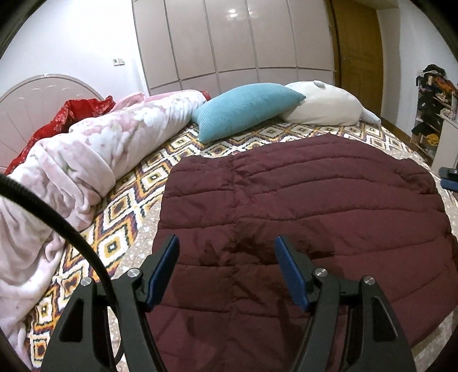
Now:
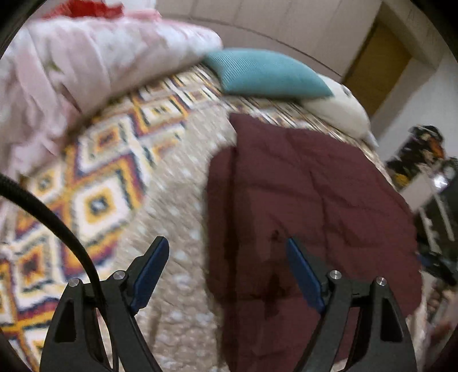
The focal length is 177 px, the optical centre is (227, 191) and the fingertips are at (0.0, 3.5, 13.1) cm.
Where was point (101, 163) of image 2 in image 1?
[114, 222]
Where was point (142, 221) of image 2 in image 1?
[132, 251]
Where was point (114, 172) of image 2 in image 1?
[122, 226]
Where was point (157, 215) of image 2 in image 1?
[141, 247]
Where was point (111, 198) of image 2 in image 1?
[119, 242]
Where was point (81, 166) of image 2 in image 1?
[103, 226]
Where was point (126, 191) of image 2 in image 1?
[127, 236]
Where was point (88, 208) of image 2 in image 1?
[106, 249]
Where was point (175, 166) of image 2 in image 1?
[156, 214]
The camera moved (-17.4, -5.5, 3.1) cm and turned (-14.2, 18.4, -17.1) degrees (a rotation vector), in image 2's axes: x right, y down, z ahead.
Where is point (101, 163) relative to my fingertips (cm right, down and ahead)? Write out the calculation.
In image 1: (114, 222)
Lens distortion: too large to triangulate
Depth ≈ 22.0 cm
Right of the camera ≈ -19.7 cm
Down from the camera ≈ -4.3 cm
Offset = (right, down, depth) − fingertips = (-19.7, -4.3, 22.0) − (0.0, 3.5, 13.1) = (-19.7, -7.8, 8.9) cm
Would the fingertips close on that exact spot? no
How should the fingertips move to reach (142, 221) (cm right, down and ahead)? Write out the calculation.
In image 1: (132, 251)
Lens distortion: too large to triangulate
Depth ≈ 18.8 cm
Right of the camera ≈ -10.0 cm
Down from the camera ≈ 3.5 cm
Offset = (right, down, depth) − fingertips = (-10.0, 3.5, 18.8) − (0.0, 3.5, 13.1) = (-10.0, 0.0, 5.7) cm
Would the fingertips close on that exact spot? no
